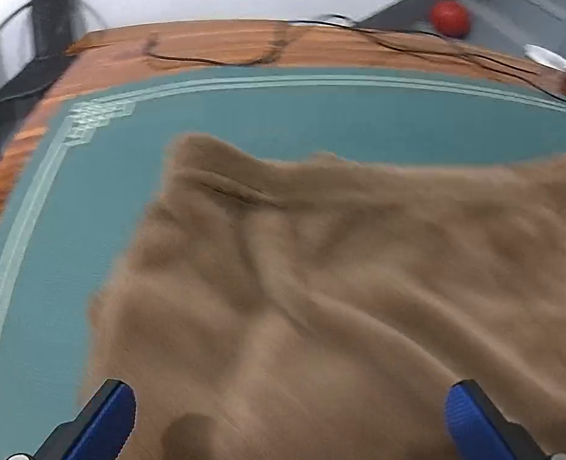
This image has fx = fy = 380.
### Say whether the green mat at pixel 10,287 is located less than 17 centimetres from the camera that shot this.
no

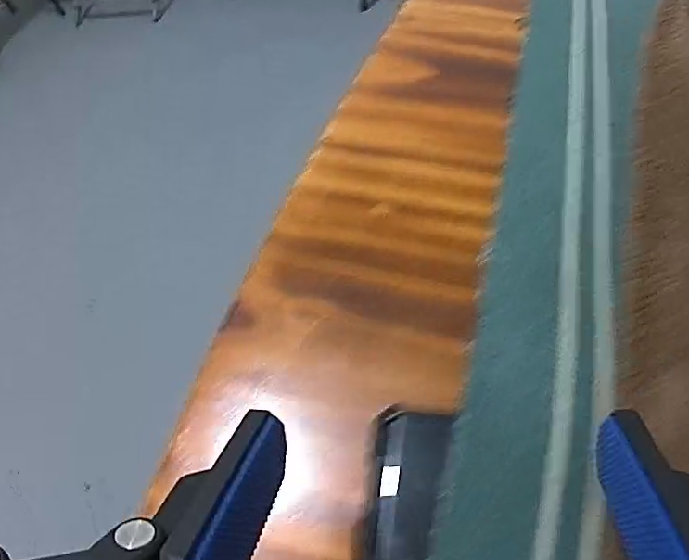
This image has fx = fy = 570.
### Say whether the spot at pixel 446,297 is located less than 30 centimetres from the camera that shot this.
yes

